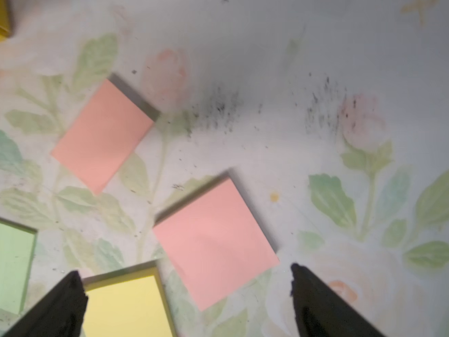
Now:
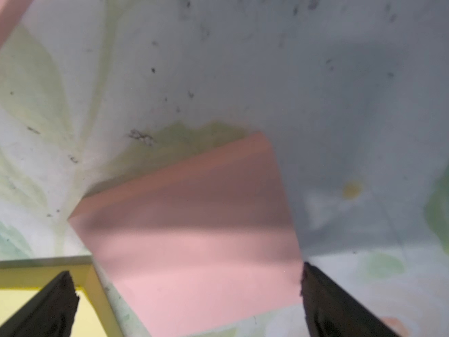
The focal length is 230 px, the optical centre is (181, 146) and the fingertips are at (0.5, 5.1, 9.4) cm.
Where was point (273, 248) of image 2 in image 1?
[249, 232]
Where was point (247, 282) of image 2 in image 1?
[238, 254]
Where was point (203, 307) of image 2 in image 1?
[219, 279]
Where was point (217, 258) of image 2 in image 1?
[219, 240]
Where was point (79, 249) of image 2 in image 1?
[149, 256]
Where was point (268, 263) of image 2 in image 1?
[248, 240]
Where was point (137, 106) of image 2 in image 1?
[175, 174]
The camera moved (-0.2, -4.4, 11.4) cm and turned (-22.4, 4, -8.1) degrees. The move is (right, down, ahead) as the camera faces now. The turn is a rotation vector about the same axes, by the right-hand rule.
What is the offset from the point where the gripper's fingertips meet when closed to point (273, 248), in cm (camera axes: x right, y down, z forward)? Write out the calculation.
Match in image 1: (249, 232)
Lens distortion: small
Without the rotation = (249, 232) rotated by (22.4, -4, 8.1) degrees = (222, 145)
Shift in y = 145 - 248 = -103 px
Pixels from centre = 145 - 146 = -1 px
Depth = (focal length * move down - pixels from centre * move ahead) / shift = (230 * (-4.4) - (-1) * 11.4) / (-103) = (-1012 - (-11.4)) / (-103) = -1000.6 / (-103) = 9.7 cm
Right of the camera ≈ 3.9 cm
Down from the camera ≈ 4.0 cm
From the fingertips = (right, down, depth) - fingertips = (3.9, 4.0, 9.7) - (0.5, 5.1, 9.4) = (3.4, -1.1, 0.3) cm
Between the fingers? maybe
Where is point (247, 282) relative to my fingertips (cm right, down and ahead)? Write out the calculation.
Match in image 1: (238, 254)
Lens distortion: small
Without the rotation = (238, 254) rotated by (22.4, -4, 8.1) degrees = (208, 162)
Shift in y = 162 - 282 = -120 px
Pixels from centre = 162 - 146 = 16 px
Depth = (focal length * move down - pixels from centre * move ahead) / shift = (230 * (-4.4) - 16 * 11.4) / (-120) = (-1012 - 182.4) / (-120) = -1194.4 / (-120) = 10.0 cm
Right of the camera ≈ 2.8 cm
Down from the camera ≈ 5.4 cm
From the fingertips = (right, down, depth) - fingertips = (2.8, 5.4, 10.0) - (0.5, 5.1, 9.4) = (2.3, 0.3, 0.6) cm
Between the fingers? maybe
